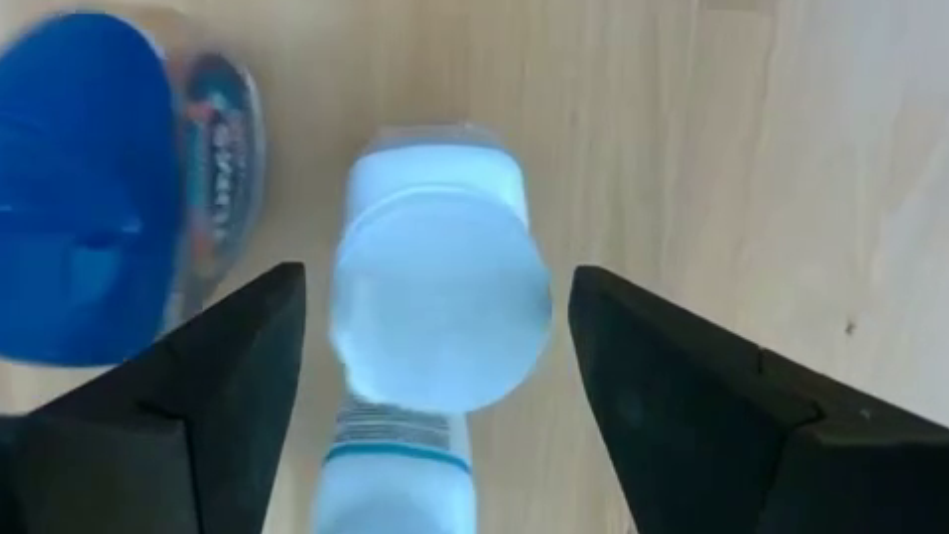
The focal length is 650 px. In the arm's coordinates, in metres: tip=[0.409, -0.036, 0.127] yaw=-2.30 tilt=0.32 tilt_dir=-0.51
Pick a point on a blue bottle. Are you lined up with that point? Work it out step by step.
Blue bottle: at (60, 239)
Going straight down, the gripper lands at: (441, 297)
Gap right in the picture ~ -0.063 m
Gap up in the picture ~ 0.011 m
Picture right, in the arm's axes = (cos(yaw), sin(yaw)) = (cos(-2.30), sin(-2.30)) = (-0.666, -0.746)
Picture up, in the arm's axes = (-sin(yaw), cos(yaw)) = (0.746, -0.666)
Move = gap right * picture right + gap up * picture up = -0.063 * (-0.666, -0.746) + 0.011 * (0.746, -0.666) = (0.050, 0.040) m
Goal = tip + move = (0.409, -0.036) + (0.050, 0.040) = (0.459, 0.004) m
Distance to move = sqrt(0.050**2 + 0.040**2) = 0.064 m
Lined up (within 0.02 m)? 0.064 >= 0.02, so no
